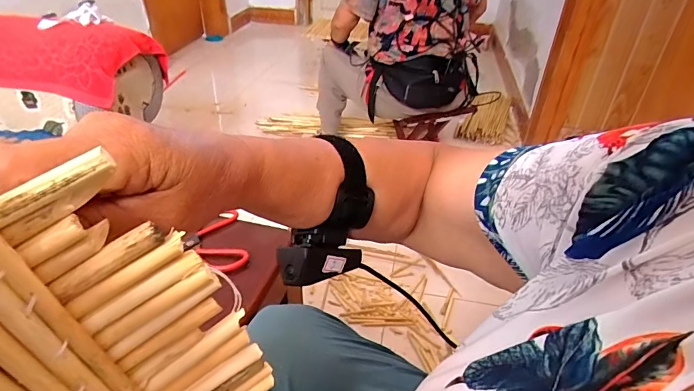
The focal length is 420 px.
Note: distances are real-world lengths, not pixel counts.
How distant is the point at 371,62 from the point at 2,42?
1057 millimetres

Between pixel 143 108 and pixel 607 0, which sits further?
pixel 607 0

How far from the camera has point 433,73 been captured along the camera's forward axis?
1.375 meters

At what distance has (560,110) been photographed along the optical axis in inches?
80.69

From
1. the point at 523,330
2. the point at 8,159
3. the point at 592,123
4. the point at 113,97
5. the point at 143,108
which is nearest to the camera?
the point at 8,159

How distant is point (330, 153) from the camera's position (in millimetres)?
297

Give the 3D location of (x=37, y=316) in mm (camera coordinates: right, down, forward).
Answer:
(-101, 40, 138)

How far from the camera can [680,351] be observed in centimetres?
16.0

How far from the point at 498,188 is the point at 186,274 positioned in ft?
0.681

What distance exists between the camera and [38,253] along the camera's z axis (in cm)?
13.7

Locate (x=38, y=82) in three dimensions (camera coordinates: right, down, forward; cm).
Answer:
(-78.5, -28.8, 107.0)

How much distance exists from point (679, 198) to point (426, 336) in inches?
38.13

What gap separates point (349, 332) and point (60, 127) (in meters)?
1.094

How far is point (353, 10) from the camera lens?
1.357 metres

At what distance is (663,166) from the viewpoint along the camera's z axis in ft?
0.674

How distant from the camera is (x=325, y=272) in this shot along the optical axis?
32.6cm

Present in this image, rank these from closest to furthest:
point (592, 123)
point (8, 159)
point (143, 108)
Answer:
point (8, 159) → point (143, 108) → point (592, 123)

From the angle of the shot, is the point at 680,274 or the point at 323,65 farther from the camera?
the point at 323,65

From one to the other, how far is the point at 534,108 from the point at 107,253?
2169 mm

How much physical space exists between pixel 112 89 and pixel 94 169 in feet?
3.906

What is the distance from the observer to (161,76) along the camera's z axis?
54.93 inches

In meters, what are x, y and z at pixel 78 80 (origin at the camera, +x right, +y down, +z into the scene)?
(-0.694, -0.298, 1.086)

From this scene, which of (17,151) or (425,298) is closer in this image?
(17,151)
